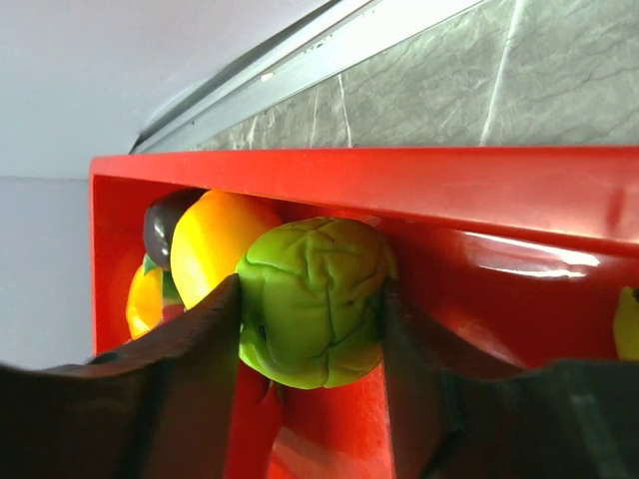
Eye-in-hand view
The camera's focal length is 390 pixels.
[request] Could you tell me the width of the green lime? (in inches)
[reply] To grasp the green lime, the gripper must open about 1.6 in.
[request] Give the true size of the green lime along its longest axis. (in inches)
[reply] The real-world length of the green lime comes to approximately 2.2 in.
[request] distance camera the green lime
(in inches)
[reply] The green lime sits 4.7 in from the camera.
